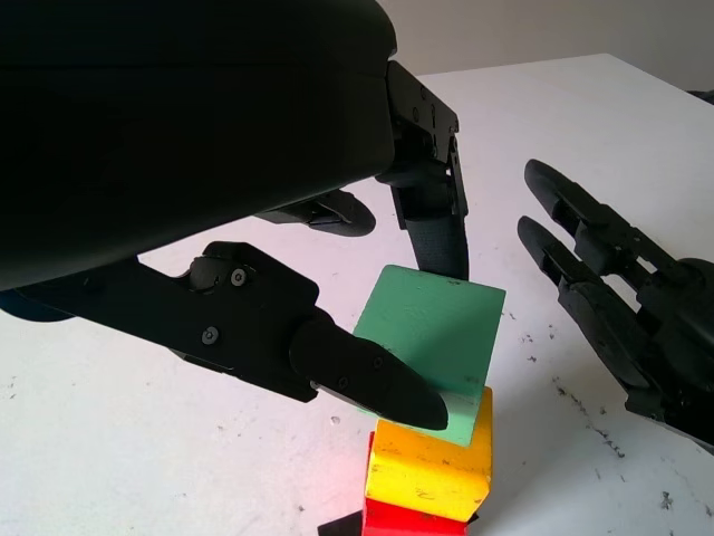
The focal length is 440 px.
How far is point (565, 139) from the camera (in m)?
0.597
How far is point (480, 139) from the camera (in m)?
0.587
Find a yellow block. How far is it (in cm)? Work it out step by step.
Location: (425, 474)
Edges: (373, 441), (491, 456)
Size in the image = sqrt((491 - 373)**2 + (456 - 441)**2) = 119 px
Real size ~ 4.9 cm
Depth = focal length * real size / size in the image = 440 * 4.9 / 119 = 18.1 cm
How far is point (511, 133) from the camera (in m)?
0.601
